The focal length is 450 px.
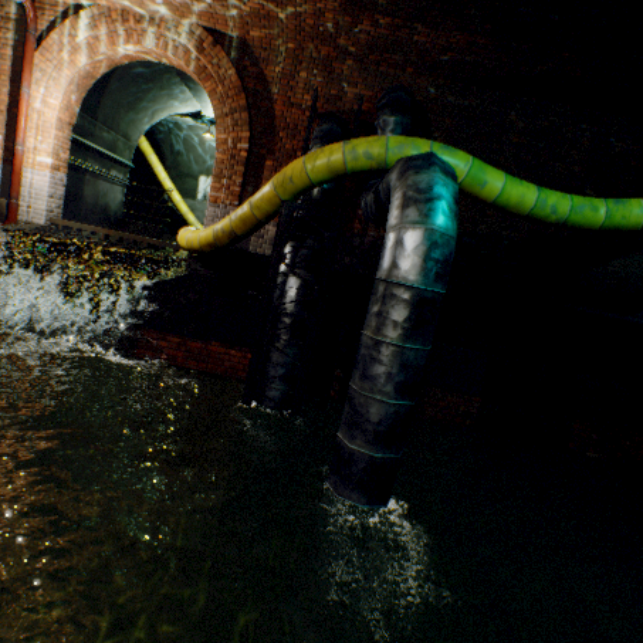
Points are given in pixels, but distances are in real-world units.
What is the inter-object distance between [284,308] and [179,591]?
15.9 ft

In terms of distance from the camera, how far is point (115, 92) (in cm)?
1105

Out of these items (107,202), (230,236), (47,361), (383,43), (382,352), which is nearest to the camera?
(382,352)

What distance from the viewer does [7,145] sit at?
27.8 ft

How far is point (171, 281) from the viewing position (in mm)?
6651

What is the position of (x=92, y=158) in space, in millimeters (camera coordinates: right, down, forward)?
(-5954, -4238, 11448)

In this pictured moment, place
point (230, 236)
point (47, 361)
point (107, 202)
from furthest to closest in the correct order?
point (107, 202) > point (47, 361) > point (230, 236)

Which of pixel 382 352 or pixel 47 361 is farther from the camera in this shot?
pixel 47 361

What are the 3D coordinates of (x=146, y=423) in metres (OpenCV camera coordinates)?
(-2.81, 1.64, 7.05)

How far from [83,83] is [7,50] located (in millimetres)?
1364

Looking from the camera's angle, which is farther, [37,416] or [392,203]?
[37,416]

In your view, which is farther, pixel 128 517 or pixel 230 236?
pixel 128 517

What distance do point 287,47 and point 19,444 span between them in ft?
27.8

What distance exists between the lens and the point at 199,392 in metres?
7.00

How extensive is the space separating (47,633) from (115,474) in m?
2.23

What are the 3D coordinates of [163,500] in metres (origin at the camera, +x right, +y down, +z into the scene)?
(-2.60, 2.95, 7.25)

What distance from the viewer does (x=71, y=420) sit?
721 centimetres

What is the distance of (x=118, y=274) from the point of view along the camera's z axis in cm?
823

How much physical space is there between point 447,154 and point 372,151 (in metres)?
0.87

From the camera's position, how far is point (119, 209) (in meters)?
13.7

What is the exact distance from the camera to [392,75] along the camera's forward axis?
8.54 m

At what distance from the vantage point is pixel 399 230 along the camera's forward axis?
3.89 metres

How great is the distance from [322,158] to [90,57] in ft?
19.7
